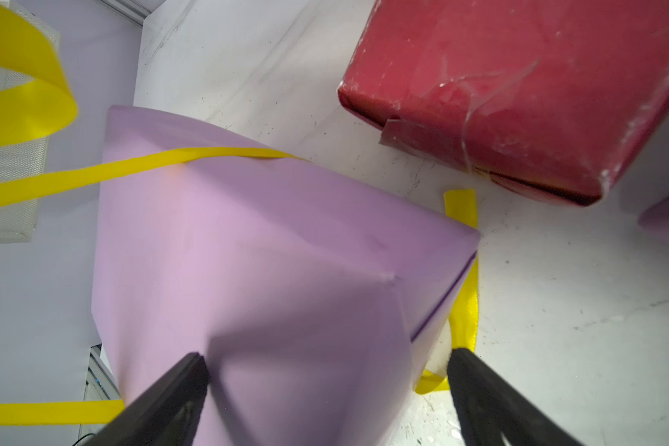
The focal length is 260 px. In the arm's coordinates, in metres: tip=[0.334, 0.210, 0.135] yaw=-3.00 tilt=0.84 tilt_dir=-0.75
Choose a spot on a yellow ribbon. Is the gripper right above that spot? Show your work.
Yellow ribbon: pixel (460, 207)
Spot straight below the gripper: (325, 364)
Gap right in the image ≈ 0.033 m
Gap up in the image ≈ 0.070 m
Image right, in the arm's axes = (cos(yaw), sin(yaw)) = (cos(-3.00), sin(-3.00)) = (-0.990, -0.141)
Image up, in the arm's axes = (-sin(yaw), cos(yaw)) = (0.141, -0.990)
Move = gap right * image right + gap up * image up = 0.033 * (-0.990, -0.141) + 0.070 * (0.141, -0.990) = (-0.023, -0.074) m
Target = tip + move = (0.334, 0.210) + (-0.023, -0.074) = (0.311, 0.136) m
Length of the move = sqrt((-0.023)^2 + (-0.074)^2) = 0.077 m
Lined up (within 0.02 m)? 0.077 >= 0.02, so no
